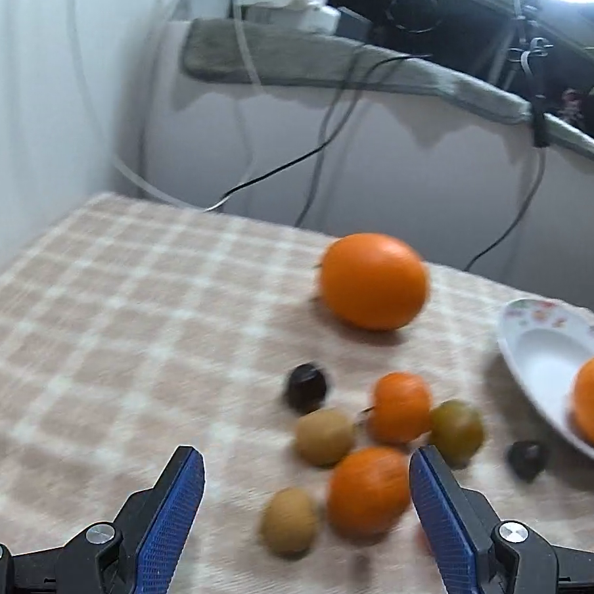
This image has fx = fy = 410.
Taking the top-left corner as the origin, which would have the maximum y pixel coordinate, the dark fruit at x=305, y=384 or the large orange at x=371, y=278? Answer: The dark fruit
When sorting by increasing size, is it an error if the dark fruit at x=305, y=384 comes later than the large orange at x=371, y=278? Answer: Yes
